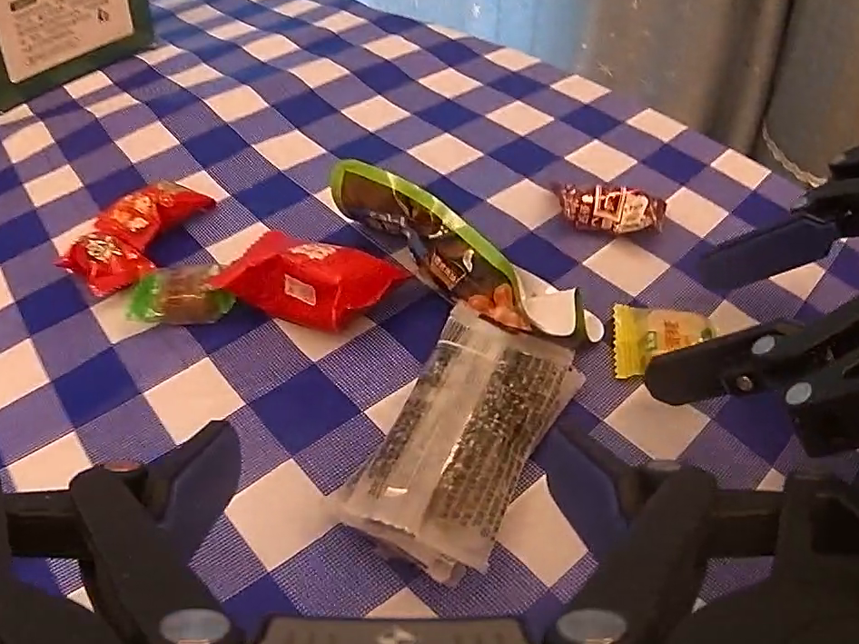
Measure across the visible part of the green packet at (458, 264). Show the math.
Actual size ≈ 2.5 cm
Opposite edges: (441, 291), (479, 233)
Size in pixels = √((479 - 441)² + (291 - 233)²) = 69 px
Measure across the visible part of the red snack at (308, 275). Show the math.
Actual size ≈ 2.8 cm
Opposite edges: (296, 322), (318, 243)
Size in pixels = √((318 - 296)² + (322 - 243)²) = 82 px
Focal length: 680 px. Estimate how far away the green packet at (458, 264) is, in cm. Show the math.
Depth = focal length · actual size / size in pixels = 680 · 2.5 / 69 = 24.6 cm
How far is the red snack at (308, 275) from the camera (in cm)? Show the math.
Depth = focal length · actual size / size in pixels = 680 · 2.8 / 82 = 23.2 cm
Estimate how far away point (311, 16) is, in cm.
46.0
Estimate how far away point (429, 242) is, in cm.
24.3
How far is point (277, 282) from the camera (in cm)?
23.2
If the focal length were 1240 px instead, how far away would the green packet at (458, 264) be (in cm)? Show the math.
Depth = focal length · actual size / size in pixels = 1240 · 2.5 / 69 = 44.9 cm
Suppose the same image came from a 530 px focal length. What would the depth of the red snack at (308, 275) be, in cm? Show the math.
Depth = focal length · actual size / size in pixels = 530 · 2.8 / 82 = 18.1 cm
